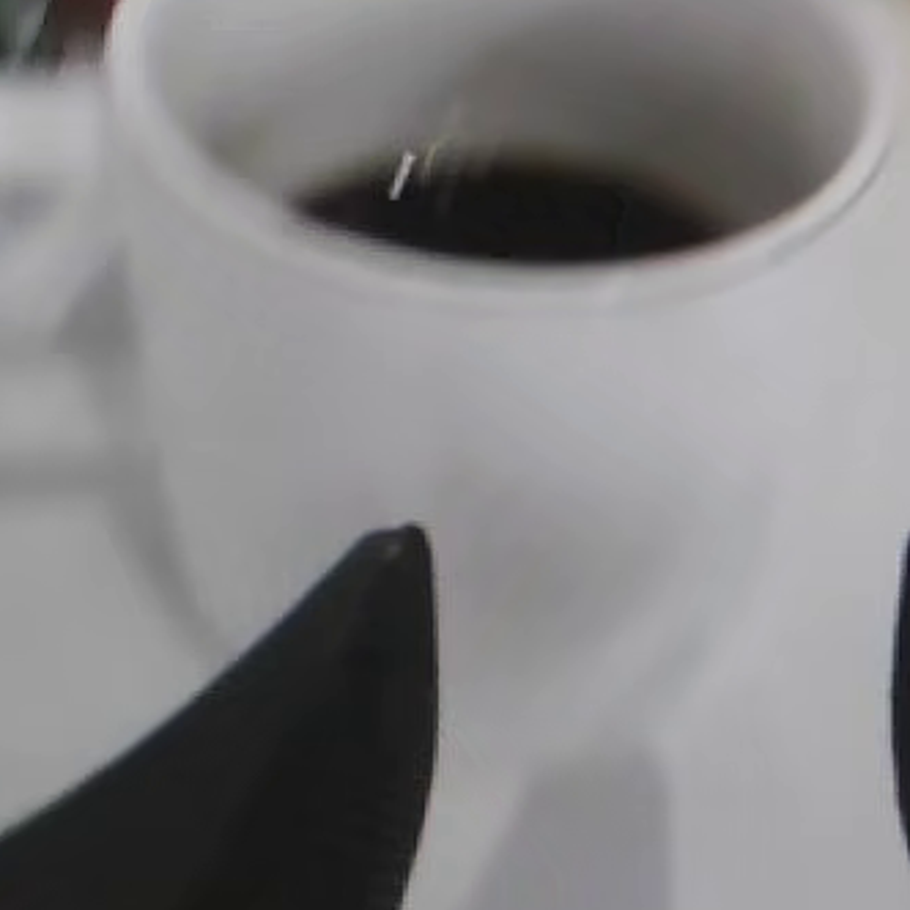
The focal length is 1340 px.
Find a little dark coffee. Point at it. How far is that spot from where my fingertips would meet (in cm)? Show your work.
Where the fingertips would meet: pixel (659, 616), depth ≈ 12.0 cm
Little dark coffee: pixel (508, 212), depth ≈ 19.3 cm
Ahead = object depth − fingertip depth = 19.3 − 12.0 = 7.3 cm
Right of the fingertips ≈ -2.0 cm
Down from the fingertips ≈ -3.9 cm
Distance = √(ahead² + right² + down²) = √(7.3² + (-2.0)² + (-3.9)²) = 8.5 cm
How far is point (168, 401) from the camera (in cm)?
15.0
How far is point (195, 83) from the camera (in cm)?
14.7
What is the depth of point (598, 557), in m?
0.14
